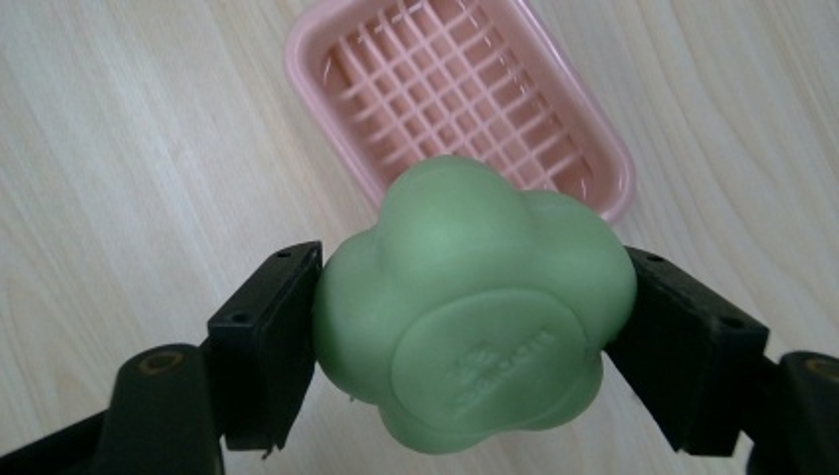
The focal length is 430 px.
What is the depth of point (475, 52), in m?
0.166
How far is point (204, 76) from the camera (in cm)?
17.8
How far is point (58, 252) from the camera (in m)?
0.176
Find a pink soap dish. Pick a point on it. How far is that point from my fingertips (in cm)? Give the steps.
Where the fingertips would meet: pixel (452, 262), depth ≈ 11.2 cm
Pink soap dish: pixel (430, 78), depth ≈ 16.6 cm
Ahead = object depth − fingertip depth = 16.6 − 11.2 = 5.4 cm
Right of the fingertips ≈ -0.4 cm
Down from the fingertips ≈ -6.8 cm
Straight-line distance = √(ahead² + right² + down²) = √(5.4² + (-0.4)² + (-6.8)²) = 8.7 cm
